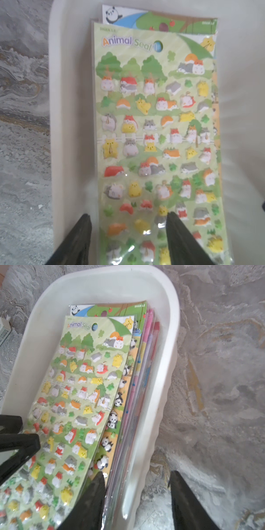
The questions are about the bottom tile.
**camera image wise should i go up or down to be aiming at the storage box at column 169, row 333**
Up.

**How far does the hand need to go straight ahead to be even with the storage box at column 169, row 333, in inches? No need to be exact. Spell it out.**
Two inches.

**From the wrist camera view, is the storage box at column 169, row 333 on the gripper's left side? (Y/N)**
N.

